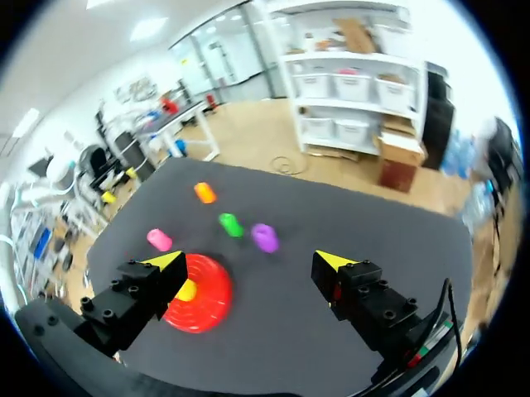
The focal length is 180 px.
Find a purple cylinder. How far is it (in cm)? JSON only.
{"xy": [263, 236], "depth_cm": 31.3}
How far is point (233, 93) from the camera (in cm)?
399.9
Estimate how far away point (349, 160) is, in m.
1.508
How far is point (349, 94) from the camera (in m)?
1.061
